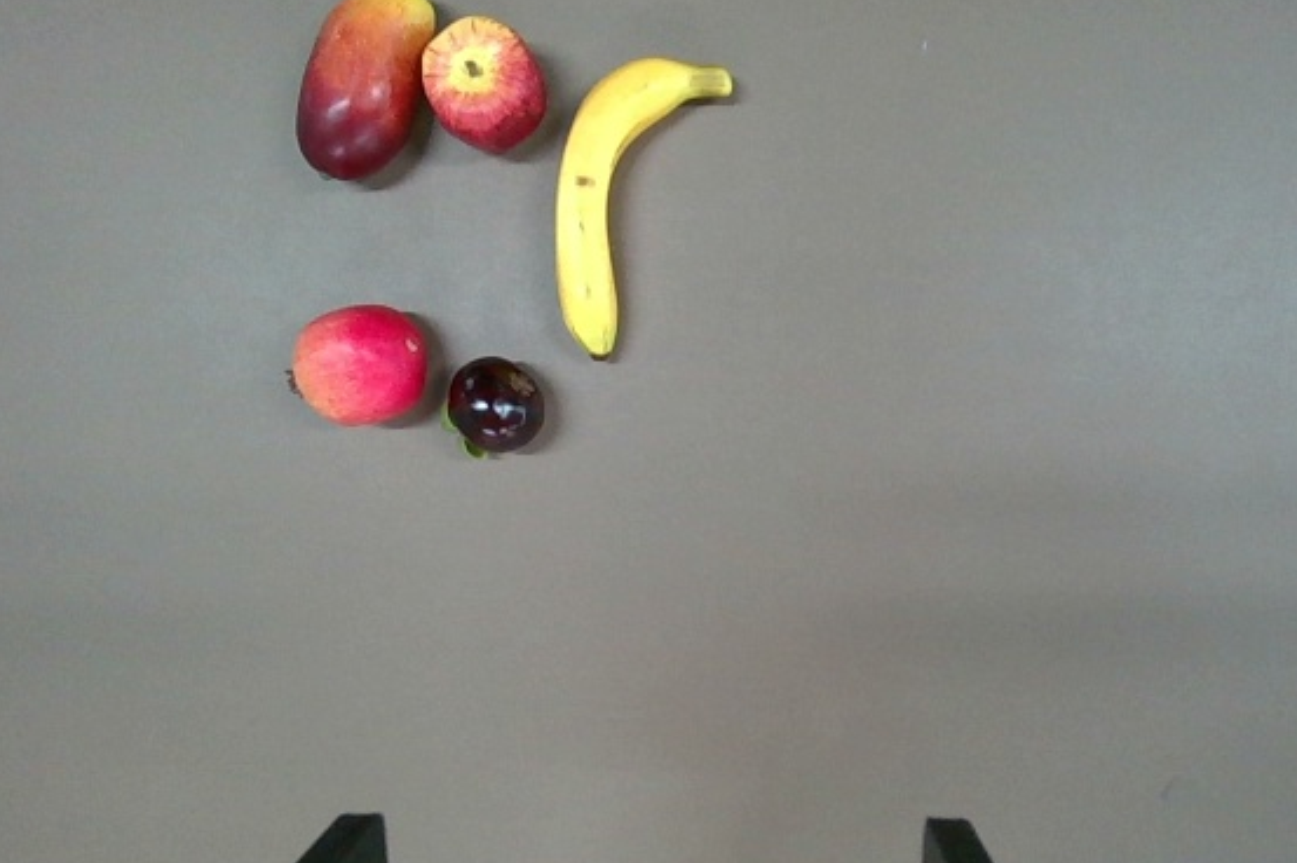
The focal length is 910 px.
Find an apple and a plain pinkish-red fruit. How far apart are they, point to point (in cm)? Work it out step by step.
Apple: pixel (481, 76), depth ≈ 51.9 cm
Plain pinkish-red fruit: pixel (362, 357), depth ≈ 54.6 cm
Offset across the image ≈ 17.6 cm
Depth offset = 54.6 - 51.9 = 2.7 cm
Total distance = √(offset across the image² + depth offset²) = √(17.6² + 2.7²) = 17.8 cm
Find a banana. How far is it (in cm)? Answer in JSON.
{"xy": [643, 90], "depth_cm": 54.8}
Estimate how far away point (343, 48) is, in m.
0.528
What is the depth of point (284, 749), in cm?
65.9
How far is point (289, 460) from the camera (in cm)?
62.3
